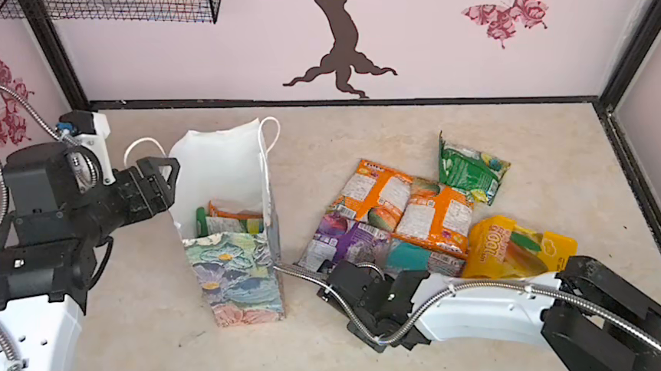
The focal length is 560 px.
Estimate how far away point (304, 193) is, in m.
1.08
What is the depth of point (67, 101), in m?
1.20
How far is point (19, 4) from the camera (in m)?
1.01
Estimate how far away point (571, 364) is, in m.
0.49
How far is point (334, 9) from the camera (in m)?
1.11
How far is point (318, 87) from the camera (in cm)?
123.8
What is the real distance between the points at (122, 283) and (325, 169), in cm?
42.9
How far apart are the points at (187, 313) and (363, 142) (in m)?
0.49
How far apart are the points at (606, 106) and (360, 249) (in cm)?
71.0
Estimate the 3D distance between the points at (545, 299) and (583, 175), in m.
0.67
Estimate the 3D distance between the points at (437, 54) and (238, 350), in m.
0.73
